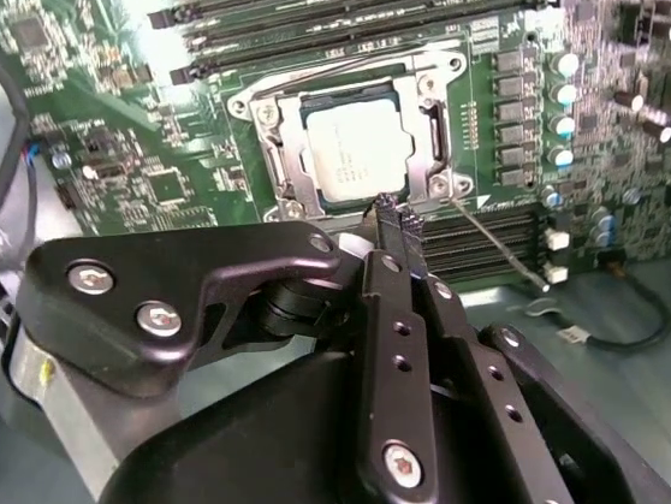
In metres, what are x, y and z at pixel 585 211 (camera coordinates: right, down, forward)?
(0.124, -0.020, 0.233)

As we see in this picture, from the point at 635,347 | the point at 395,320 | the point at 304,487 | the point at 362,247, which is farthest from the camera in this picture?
the point at 635,347

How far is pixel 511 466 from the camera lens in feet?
0.23

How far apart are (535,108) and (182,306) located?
0.19m

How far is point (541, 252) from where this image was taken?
0.23 metres

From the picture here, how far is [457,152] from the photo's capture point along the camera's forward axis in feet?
0.72

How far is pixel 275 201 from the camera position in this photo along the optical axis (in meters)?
0.23

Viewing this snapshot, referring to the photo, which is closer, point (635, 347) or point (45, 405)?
point (45, 405)

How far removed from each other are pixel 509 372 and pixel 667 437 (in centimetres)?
12.3

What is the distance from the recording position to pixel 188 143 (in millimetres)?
219

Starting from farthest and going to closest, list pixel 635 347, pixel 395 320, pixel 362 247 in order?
pixel 635 347
pixel 362 247
pixel 395 320

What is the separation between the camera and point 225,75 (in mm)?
203

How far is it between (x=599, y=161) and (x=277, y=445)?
216mm

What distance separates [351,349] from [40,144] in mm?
199

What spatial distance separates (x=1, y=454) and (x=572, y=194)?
30.0 centimetres

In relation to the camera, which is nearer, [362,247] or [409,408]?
[409,408]

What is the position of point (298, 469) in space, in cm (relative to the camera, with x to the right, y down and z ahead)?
(-0.5, 2.9, 6.3)

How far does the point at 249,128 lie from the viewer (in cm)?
21.5

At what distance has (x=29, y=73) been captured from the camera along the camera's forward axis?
20.5 cm

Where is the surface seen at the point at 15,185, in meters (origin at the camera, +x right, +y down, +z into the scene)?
(-0.161, -0.033, 0.244)

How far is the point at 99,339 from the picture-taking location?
66 mm

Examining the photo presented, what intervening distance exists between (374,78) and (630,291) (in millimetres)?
163

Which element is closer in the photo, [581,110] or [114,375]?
[114,375]
